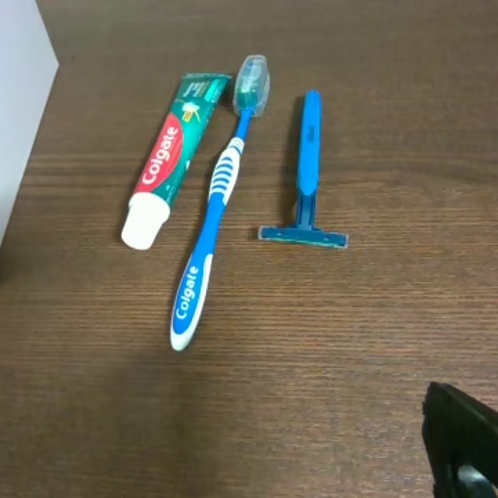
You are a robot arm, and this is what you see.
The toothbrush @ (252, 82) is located 22.5 cm from the end effector's fingertips.
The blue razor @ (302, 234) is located 14.8 cm from the end effector's fingertips.
